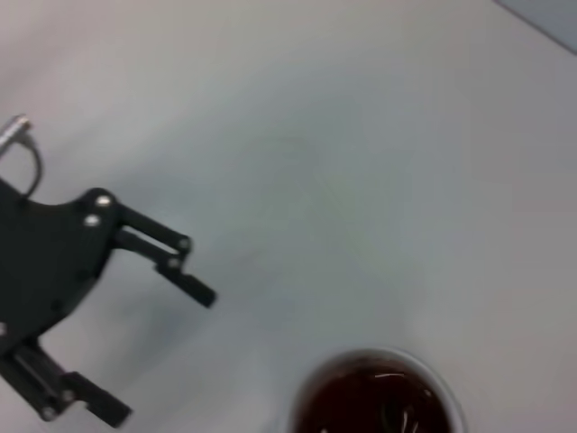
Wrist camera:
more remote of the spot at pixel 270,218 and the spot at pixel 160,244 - The spot at pixel 270,218.
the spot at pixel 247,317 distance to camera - 353mm.
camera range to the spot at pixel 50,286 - 223mm.
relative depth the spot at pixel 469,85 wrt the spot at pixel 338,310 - 53mm.
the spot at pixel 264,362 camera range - 339mm.
